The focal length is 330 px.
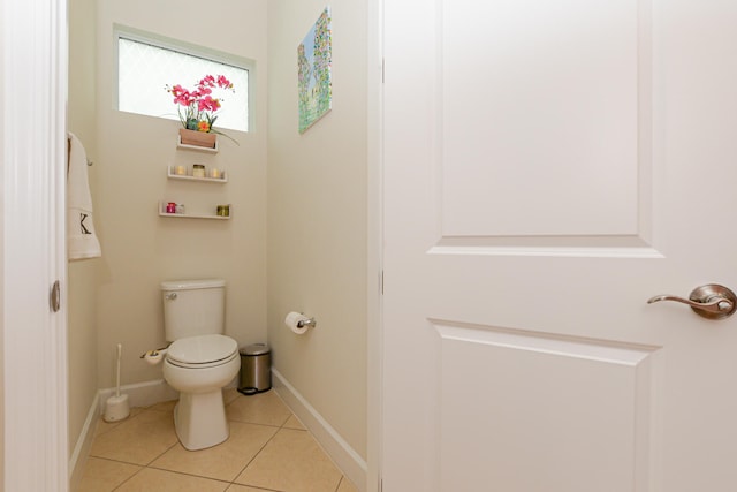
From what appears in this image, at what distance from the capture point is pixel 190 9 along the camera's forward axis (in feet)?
7.20

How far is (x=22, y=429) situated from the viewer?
65cm

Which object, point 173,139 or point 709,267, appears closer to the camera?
point 709,267

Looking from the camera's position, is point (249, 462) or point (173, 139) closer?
point (249, 462)

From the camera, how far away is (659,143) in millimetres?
638

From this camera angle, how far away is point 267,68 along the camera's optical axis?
7.93ft

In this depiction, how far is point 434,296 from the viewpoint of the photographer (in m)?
0.94

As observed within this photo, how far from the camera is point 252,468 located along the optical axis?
1479 mm

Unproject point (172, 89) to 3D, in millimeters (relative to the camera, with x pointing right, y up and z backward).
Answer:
(-1317, 1051, -2188)

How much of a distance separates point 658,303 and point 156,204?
2.46 metres

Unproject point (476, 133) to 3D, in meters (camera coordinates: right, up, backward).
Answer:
(0.28, 0.29, -0.85)

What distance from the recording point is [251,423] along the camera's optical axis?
1.85 m

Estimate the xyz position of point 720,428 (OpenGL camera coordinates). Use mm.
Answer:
(636, -329, -589)

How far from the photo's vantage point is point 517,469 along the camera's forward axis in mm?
808

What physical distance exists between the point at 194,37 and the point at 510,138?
93.5 inches

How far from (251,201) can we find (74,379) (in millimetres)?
1424

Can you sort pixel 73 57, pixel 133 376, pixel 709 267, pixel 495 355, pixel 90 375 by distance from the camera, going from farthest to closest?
1. pixel 133 376
2. pixel 90 375
3. pixel 73 57
4. pixel 495 355
5. pixel 709 267

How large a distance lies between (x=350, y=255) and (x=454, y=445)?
2.60 ft

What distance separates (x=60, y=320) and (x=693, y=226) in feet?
4.27

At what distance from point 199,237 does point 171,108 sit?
0.89m

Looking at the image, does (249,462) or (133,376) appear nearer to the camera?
(249,462)

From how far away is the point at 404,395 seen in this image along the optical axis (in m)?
1.00

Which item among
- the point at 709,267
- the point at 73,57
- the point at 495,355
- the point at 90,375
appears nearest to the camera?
the point at 709,267
